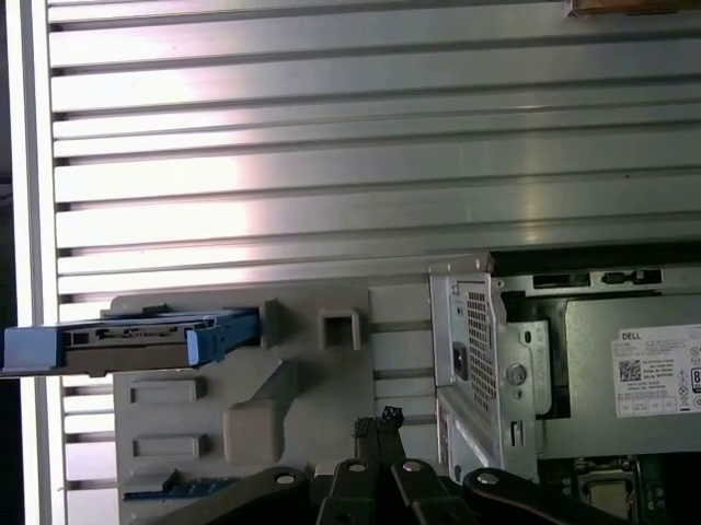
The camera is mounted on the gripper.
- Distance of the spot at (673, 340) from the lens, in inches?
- Roughly 8.2 inches from the viewpoint.
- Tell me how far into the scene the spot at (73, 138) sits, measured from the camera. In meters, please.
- It's about 0.375 meters away.
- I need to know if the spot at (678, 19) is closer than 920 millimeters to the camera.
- yes
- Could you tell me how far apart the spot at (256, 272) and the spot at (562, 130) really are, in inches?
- Estimated: 11.4 inches.
